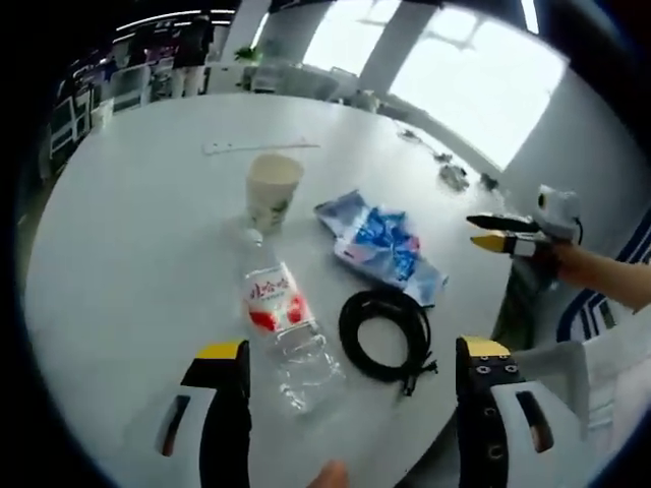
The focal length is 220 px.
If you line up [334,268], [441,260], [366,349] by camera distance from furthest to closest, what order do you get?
[441,260] > [334,268] > [366,349]

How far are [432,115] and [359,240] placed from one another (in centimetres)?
253.7

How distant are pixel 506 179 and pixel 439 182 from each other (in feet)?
5.531

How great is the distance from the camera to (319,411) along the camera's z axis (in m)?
0.154

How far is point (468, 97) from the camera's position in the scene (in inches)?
64.48

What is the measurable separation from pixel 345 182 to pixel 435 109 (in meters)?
2.388

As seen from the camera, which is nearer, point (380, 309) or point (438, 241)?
point (380, 309)

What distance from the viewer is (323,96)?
1.310 m

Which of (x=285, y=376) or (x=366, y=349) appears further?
(x=366, y=349)

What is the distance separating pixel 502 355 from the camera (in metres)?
0.075

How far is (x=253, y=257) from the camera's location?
9.21 inches

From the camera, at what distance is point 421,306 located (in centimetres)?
25.2

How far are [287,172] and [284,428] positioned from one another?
0.909 feet

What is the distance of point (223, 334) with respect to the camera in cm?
16.6

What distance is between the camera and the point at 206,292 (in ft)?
0.603

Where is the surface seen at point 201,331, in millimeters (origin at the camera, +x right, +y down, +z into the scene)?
(-135, 75, 158)

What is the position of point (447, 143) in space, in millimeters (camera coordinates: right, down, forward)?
(1118, -1197, 2013)
